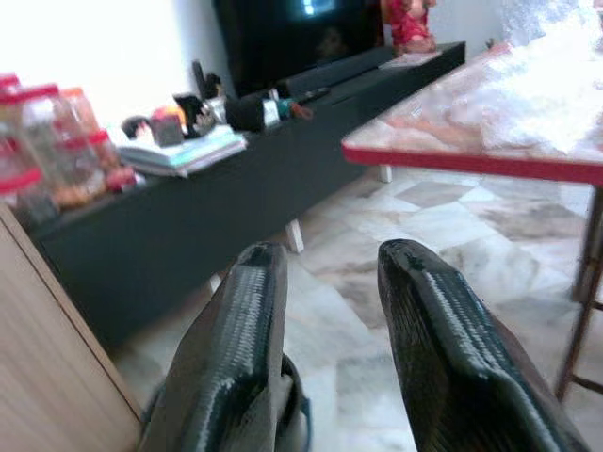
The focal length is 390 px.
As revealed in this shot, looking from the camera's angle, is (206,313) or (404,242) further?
(404,242)

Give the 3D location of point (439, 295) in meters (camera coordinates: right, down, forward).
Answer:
(0.024, 0.012, 0.067)

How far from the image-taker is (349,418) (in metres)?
0.91

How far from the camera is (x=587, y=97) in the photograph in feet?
1.02

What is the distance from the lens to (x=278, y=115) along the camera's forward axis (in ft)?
4.05

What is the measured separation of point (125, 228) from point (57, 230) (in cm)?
13.8

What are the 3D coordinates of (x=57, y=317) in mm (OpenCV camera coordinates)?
(-445, 160, 689)

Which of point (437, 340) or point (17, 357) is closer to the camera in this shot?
point (437, 340)

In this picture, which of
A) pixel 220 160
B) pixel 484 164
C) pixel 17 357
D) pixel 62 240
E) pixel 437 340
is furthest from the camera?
pixel 220 160

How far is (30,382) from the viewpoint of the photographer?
0.68 metres

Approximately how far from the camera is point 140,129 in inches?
46.53

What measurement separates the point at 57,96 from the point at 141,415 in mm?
742

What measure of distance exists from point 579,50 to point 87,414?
964 mm

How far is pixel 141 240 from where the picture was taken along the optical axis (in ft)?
3.06

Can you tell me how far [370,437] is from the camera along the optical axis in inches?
33.95

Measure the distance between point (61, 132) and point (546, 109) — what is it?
93.5 centimetres

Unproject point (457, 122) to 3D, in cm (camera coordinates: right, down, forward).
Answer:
(15.0, -10.4, 37.5)

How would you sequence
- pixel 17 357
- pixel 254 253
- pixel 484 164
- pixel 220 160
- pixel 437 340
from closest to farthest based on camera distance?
1. pixel 437 340
2. pixel 254 253
3. pixel 484 164
4. pixel 17 357
5. pixel 220 160

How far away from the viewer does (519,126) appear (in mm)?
308

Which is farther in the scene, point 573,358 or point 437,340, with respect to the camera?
point 573,358

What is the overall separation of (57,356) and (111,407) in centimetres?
18.5

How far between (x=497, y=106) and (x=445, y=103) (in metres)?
0.14

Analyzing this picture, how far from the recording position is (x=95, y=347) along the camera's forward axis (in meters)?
0.75
